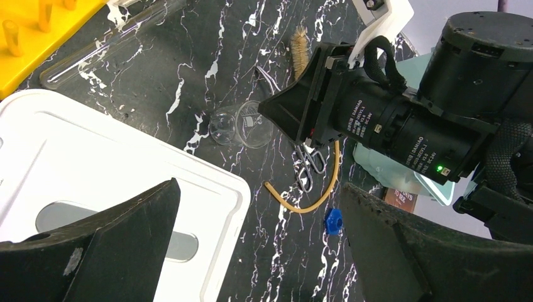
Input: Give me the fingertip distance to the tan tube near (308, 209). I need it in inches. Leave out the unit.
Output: 14.4
